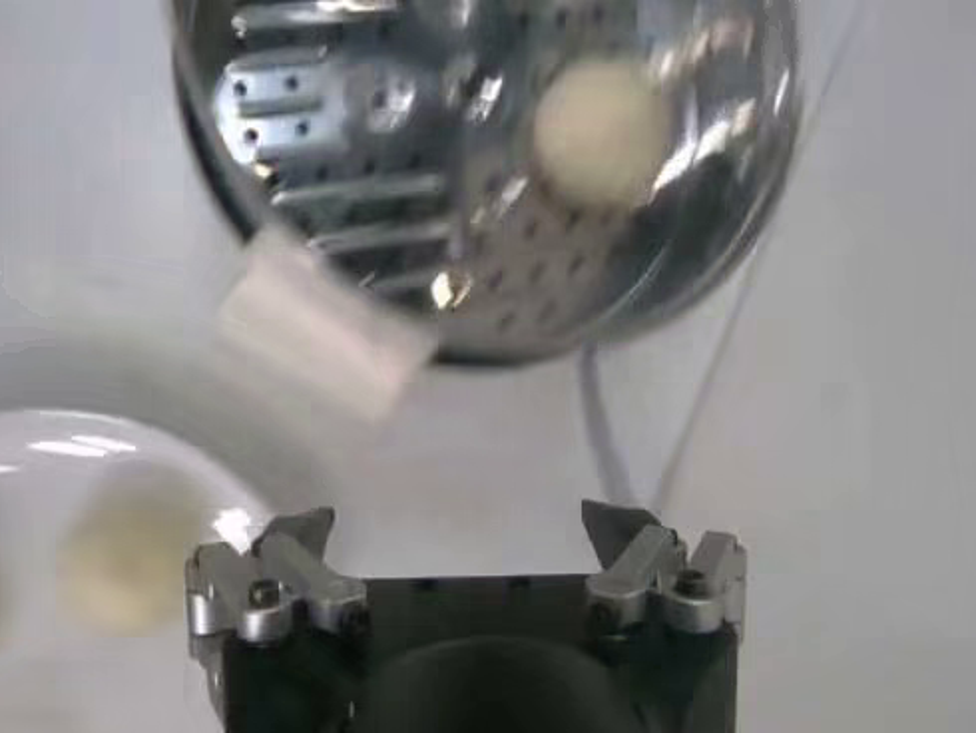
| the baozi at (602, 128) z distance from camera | 322 millimeters. |
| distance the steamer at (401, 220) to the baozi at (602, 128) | 109 millimeters. |
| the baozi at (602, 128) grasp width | 67 millimeters. |
